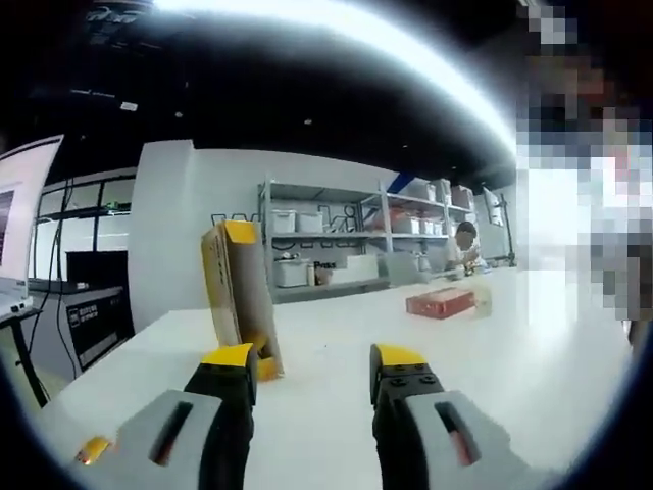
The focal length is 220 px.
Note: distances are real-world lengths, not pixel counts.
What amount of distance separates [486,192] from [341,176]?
199.3 cm

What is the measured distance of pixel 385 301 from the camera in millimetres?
856

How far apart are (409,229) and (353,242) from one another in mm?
844

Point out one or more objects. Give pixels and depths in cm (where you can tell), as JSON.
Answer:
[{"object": "white table", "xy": [327, 337], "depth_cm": 49.3}, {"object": "red box", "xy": [440, 302], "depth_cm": 50.7}, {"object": "person", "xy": [467, 245]}, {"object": "screen", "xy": [22, 230]}]

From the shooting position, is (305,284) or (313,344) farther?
(305,284)

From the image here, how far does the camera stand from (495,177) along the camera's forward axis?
3493 mm

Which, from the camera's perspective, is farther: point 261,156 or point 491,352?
point 261,156

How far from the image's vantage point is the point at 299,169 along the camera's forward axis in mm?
2765

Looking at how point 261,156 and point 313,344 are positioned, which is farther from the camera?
point 261,156

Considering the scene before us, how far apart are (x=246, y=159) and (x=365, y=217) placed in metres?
1.793

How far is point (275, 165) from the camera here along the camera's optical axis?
264.9cm

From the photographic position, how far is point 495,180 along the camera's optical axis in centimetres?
351.5

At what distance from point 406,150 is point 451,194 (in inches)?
60.15

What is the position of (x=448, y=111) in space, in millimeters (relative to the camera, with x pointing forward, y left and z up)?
(2023, -1646, 1748)

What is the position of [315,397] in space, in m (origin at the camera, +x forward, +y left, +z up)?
(0.239, 0.007, -0.200)

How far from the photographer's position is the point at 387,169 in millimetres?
3501

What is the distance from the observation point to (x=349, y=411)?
202mm

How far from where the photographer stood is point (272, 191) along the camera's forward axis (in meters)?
2.319
